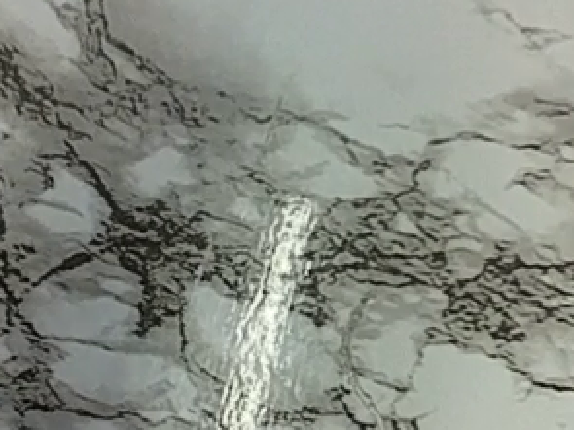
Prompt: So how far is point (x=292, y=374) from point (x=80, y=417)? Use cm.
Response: 5.1 cm

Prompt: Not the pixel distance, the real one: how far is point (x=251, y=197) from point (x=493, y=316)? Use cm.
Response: 7.0 cm

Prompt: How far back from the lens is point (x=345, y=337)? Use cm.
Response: 15.7 cm

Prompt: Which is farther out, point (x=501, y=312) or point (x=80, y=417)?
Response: point (x=501, y=312)

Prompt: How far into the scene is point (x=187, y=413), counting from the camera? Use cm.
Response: 14.5 cm

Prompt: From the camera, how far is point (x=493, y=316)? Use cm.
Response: 16.6 cm

